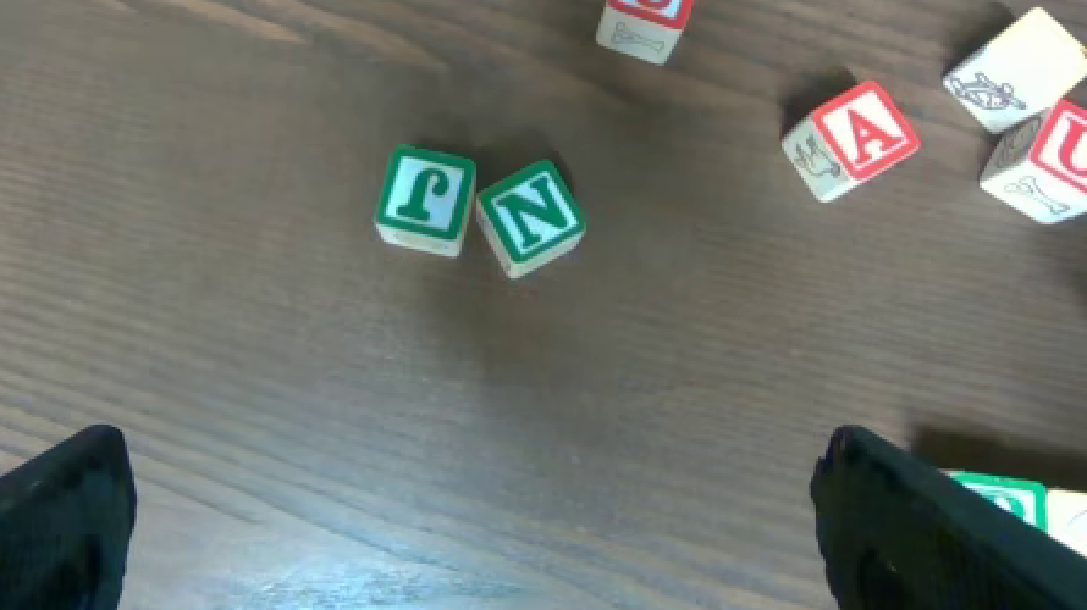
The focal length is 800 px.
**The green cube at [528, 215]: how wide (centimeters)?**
Somewhere near 3.2 cm.

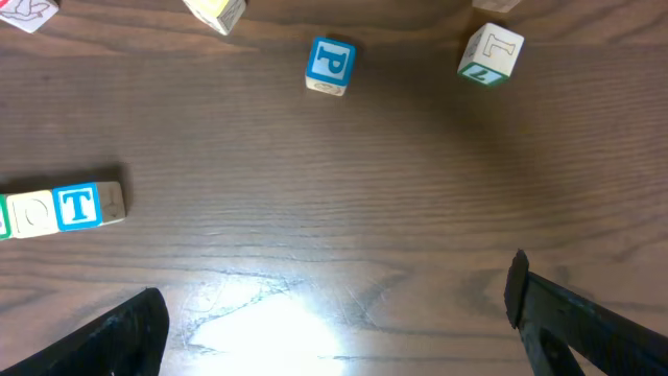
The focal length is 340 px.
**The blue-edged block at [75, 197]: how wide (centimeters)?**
Somewhere near 2.9 cm.

